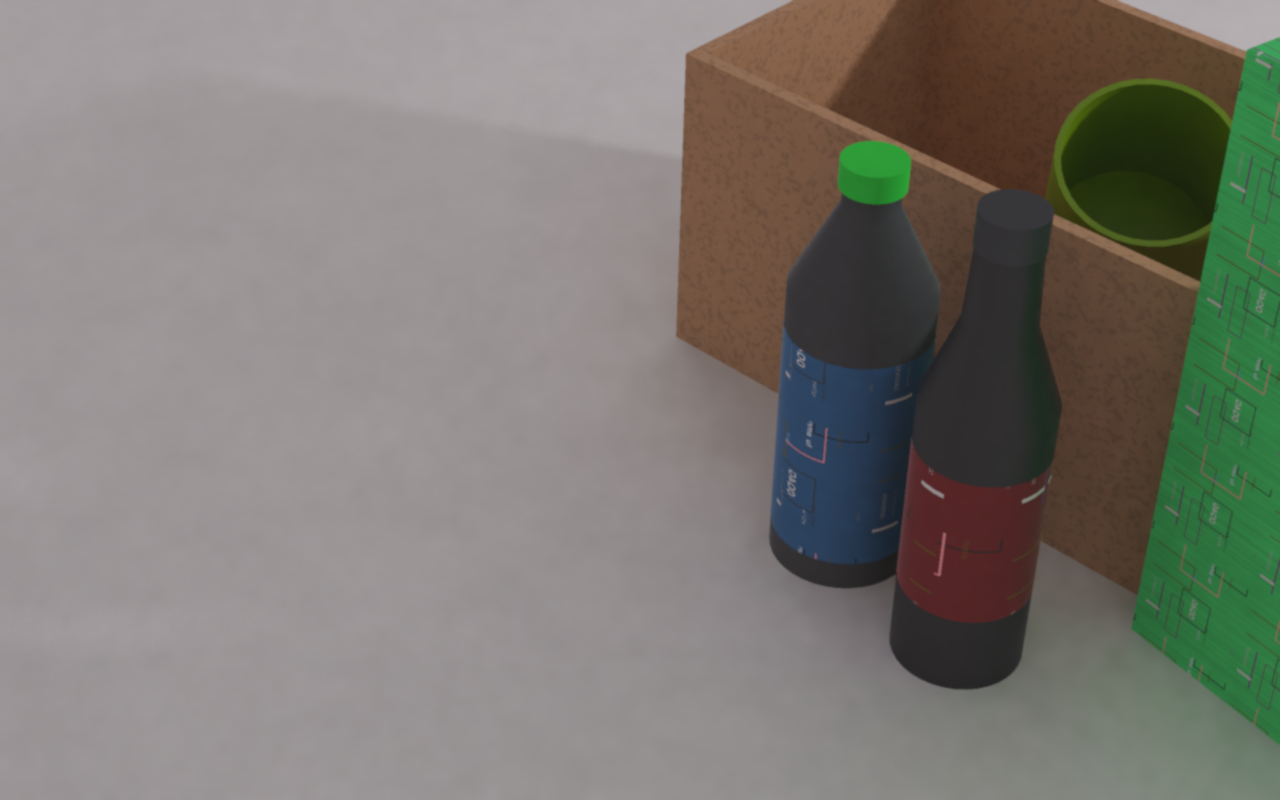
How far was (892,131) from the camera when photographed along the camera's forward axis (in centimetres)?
128.0

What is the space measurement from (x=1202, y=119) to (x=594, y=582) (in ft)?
1.172

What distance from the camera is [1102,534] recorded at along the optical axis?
1062mm

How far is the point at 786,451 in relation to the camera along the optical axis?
103.8cm

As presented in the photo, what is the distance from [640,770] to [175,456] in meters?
0.311

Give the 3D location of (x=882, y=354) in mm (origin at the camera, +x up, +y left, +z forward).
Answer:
(20, -104, 983)

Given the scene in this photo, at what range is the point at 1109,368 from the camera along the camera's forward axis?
1.014 meters

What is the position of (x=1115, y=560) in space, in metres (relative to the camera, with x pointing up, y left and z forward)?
(-0.075, -0.221, 1.063)

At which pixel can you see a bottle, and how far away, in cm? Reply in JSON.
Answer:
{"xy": [980, 462], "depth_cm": 93.5}

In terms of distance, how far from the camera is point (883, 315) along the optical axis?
0.974m

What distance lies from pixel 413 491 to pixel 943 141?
383 millimetres

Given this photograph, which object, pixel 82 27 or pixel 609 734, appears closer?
pixel 609 734

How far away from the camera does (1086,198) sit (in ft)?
3.734

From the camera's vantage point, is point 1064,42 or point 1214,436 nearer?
point 1214,436

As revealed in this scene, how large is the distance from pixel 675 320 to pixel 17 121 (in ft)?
1.460

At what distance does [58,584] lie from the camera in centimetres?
105.5

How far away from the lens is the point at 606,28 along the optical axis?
1500mm

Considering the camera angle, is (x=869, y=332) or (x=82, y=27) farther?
(x=82, y=27)
